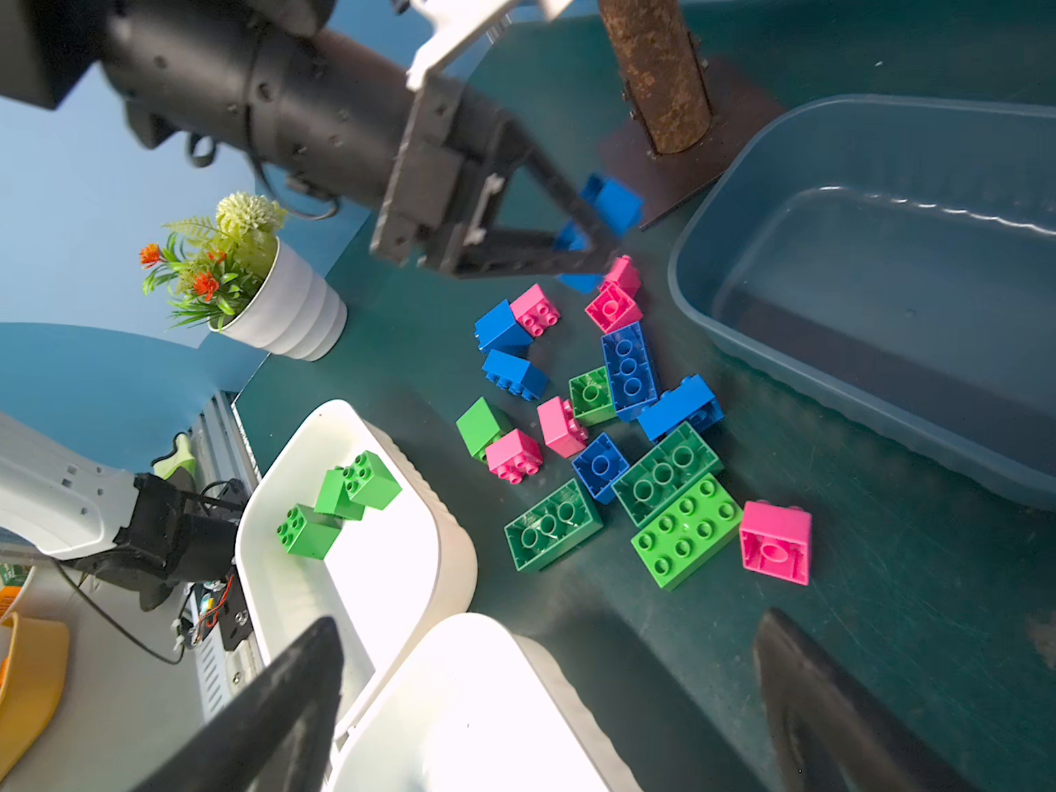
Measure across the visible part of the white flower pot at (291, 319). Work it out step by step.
Physical size ~ 10.8 cm
Edge pixels: (258, 291), (334, 343)
Size in the image = sqrt((334 - 258)**2 + (343 - 291)**2) = 92 px
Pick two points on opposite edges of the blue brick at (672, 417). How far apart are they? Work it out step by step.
Physical size ~ 4.7 cm
Edge pixels: (646, 434), (713, 393)
Size in the image = sqrt((713 - 646)**2 + (434 - 393)**2) = 79 px
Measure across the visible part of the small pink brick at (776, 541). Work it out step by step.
Physical size ~ 3.9 cm
Edge pixels: (769, 575), (785, 507)
Size in the image = sqrt((785 - 769)**2 + (575 - 507)**2) = 70 px
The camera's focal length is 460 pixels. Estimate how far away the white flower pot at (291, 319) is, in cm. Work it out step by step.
Depth = focal length * physical size / size in the image = 460 * 10.8 / 92 = 54.0 cm
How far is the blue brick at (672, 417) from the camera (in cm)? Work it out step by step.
Depth = focal length * physical size / size in the image = 460 * 4.7 / 79 = 27.4 cm
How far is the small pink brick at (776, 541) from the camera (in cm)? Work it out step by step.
Depth = focal length * physical size / size in the image = 460 * 3.9 / 70 = 25.6 cm
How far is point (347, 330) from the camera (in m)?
0.61
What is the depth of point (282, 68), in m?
0.16
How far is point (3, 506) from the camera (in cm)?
35.0
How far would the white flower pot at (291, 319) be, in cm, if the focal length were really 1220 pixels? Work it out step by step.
Depth = focal length * physical size / size in the image = 1220 * 10.8 / 92 = 143.2 cm
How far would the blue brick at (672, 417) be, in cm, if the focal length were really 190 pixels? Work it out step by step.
Depth = focal length * physical size / size in the image = 190 * 4.7 / 79 = 11.3 cm
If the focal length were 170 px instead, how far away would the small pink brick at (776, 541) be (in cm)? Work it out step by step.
Depth = focal length * physical size / size in the image = 170 * 3.9 / 70 = 9.5 cm
